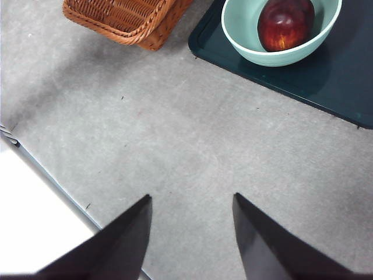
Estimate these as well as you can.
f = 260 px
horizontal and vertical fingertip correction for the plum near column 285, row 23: 0.10 m right and 0.08 m up
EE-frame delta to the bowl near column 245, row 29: 0.07 m right, 0.08 m up and 0.25 m forward
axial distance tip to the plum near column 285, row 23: 0.19 m
